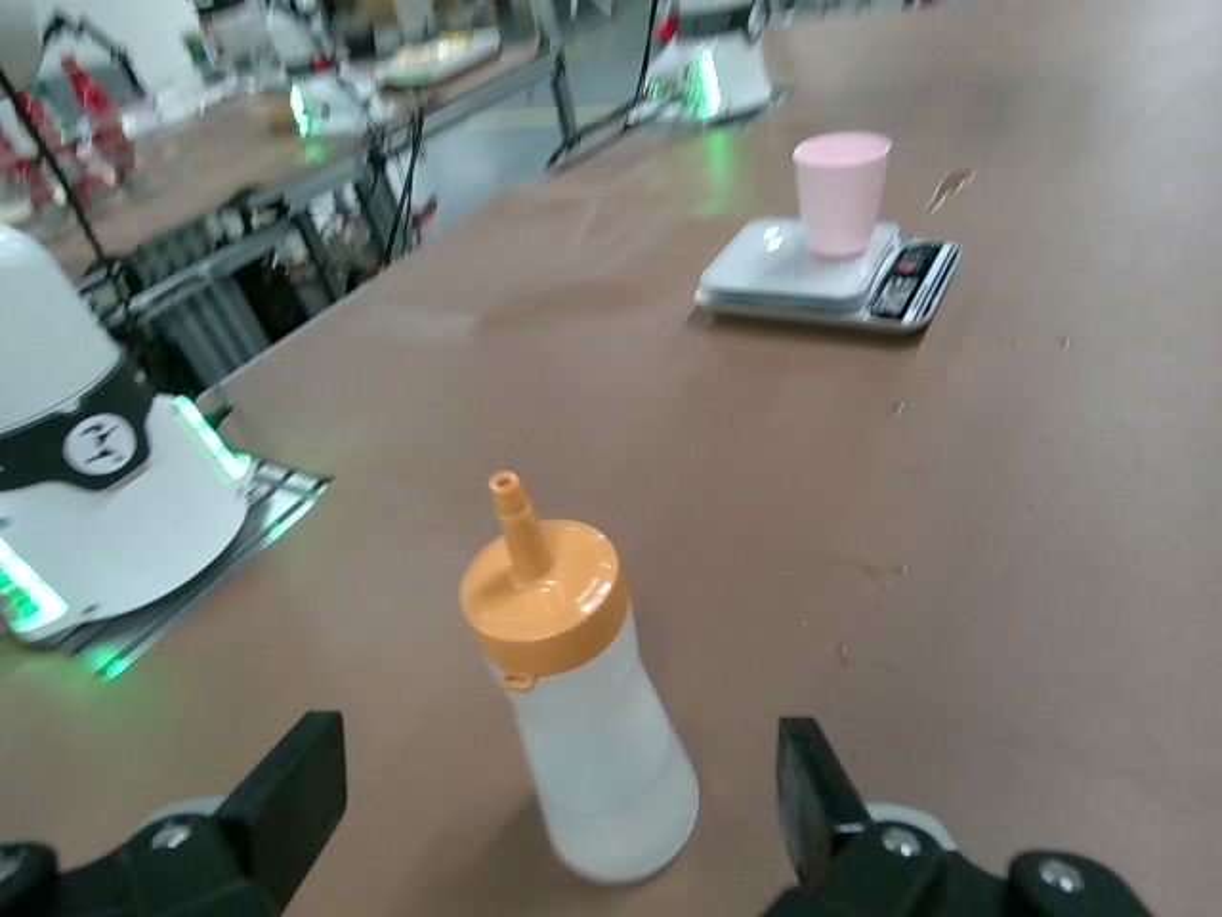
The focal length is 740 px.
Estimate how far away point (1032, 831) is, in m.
0.30
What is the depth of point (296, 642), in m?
0.46
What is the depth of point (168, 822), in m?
0.11
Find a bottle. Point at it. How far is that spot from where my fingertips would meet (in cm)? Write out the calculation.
Where the fingertips would meet: at (567, 731), depth ≈ 16.4 cm
Bottle: at (575, 725), depth ≈ 25.3 cm
Ahead = object depth − fingertip depth = 25.3 − 16.4 = 8.9 cm
Right of the fingertips ≈ -0.3 cm
Down from the fingertips ≈ 3.1 cm
Straight-line distance = √(ahead² + right² + down²) = √(8.9² + (-0.3)² + 3.1²) = 9.4 cm
